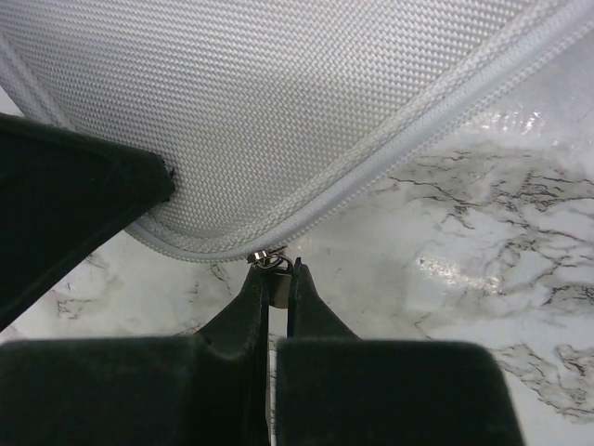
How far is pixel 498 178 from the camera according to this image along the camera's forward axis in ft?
0.574

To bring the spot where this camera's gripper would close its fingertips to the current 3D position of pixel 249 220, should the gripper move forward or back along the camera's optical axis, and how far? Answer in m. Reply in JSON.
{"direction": "back", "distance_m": 0.041}

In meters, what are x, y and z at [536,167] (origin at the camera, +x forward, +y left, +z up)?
(0.171, -0.112, 0.027)

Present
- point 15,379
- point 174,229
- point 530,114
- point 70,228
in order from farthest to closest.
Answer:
point 530,114 > point 174,229 > point 70,228 > point 15,379

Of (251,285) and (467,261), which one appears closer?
(251,285)

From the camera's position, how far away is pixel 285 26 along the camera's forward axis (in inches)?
3.81

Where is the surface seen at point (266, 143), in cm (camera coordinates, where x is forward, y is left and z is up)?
(10.1, 0.9, 2.3)

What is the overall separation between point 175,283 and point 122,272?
0.038m

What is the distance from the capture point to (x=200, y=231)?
11.3cm

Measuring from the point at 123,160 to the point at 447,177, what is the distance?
0.147 metres

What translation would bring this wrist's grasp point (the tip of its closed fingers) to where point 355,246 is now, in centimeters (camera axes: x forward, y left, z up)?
(4.7, -3.6, 0.8)

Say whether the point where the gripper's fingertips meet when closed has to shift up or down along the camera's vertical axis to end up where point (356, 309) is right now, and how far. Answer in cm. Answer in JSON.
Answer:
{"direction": "down", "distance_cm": 2.8}

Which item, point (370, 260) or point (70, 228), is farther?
point (370, 260)

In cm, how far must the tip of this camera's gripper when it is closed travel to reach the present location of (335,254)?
5.6

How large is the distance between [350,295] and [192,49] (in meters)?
0.147

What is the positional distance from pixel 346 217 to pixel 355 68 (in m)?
0.107

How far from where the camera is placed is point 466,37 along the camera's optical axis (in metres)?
0.092

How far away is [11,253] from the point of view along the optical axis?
0.263 ft

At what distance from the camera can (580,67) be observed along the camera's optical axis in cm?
15.9

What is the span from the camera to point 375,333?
20.4cm

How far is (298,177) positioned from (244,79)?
0.030 metres

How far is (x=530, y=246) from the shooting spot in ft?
0.585

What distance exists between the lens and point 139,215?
97mm

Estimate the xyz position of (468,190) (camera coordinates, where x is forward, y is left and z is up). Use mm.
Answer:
(179, -83, 17)

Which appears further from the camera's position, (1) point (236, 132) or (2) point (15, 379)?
(1) point (236, 132)

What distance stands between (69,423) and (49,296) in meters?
0.267

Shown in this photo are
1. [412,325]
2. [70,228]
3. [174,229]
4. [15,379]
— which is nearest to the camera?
[15,379]
